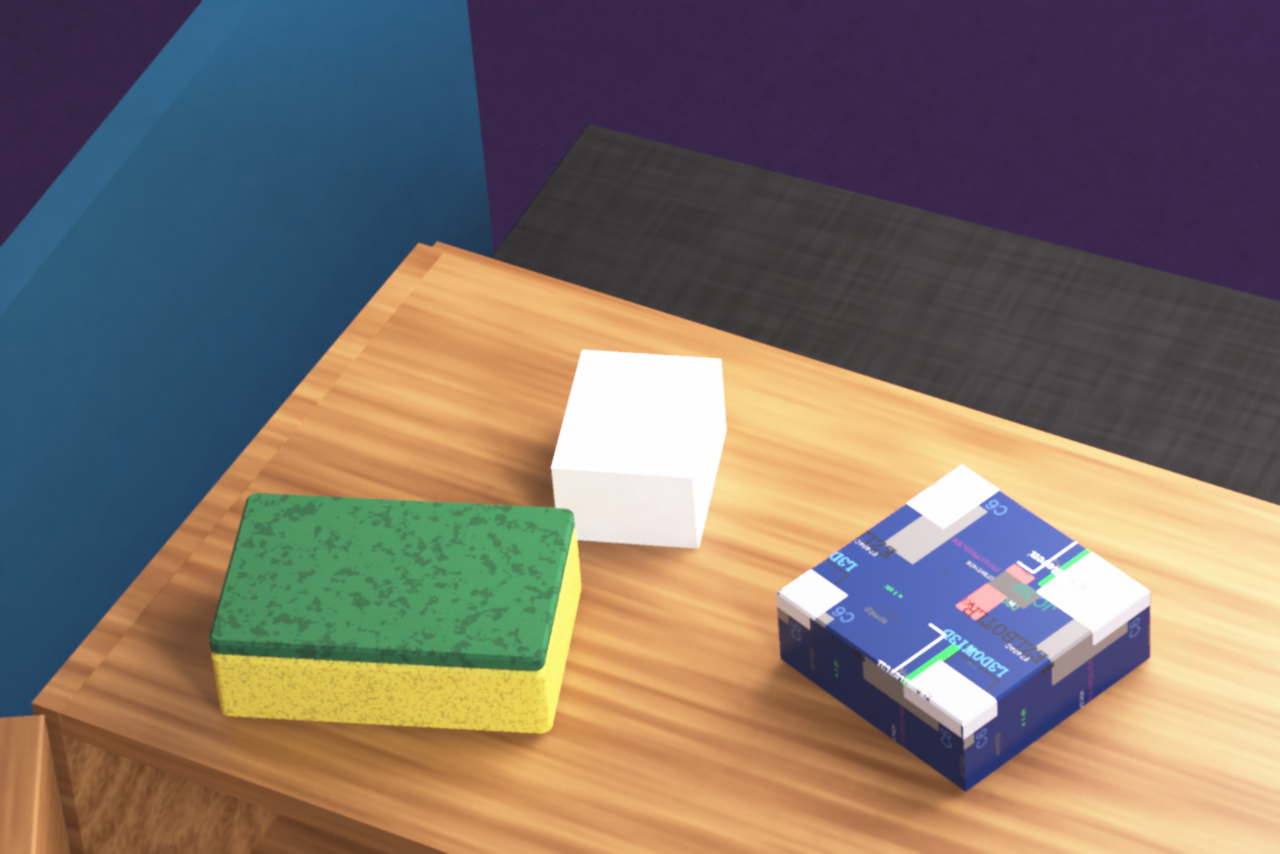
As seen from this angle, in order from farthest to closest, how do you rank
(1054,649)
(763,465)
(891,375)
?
(891,375)
(763,465)
(1054,649)

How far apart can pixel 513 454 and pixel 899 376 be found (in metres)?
0.65

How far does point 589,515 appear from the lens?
1.73 meters

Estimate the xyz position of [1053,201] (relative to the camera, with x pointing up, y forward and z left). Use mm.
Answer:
(150, 3877, -275)

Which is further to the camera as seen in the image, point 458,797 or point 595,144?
point 595,144

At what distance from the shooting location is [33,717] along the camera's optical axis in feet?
5.57

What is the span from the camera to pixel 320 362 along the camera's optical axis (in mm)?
1802

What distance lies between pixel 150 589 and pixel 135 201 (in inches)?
22.66

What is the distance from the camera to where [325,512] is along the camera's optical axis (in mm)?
1706

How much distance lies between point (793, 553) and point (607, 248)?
2.472 feet

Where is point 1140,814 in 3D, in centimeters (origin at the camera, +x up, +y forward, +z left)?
(-10.9, 164.0, -14.1)

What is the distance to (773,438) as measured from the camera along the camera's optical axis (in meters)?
1.76

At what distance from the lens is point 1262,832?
163.2cm

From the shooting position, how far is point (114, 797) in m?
1.74

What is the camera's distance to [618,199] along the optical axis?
249.3 cm

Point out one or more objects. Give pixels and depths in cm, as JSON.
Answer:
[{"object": "block", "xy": [640, 447], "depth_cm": 172.3}]

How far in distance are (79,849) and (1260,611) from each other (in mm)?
357

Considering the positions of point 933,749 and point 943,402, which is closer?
point 933,749
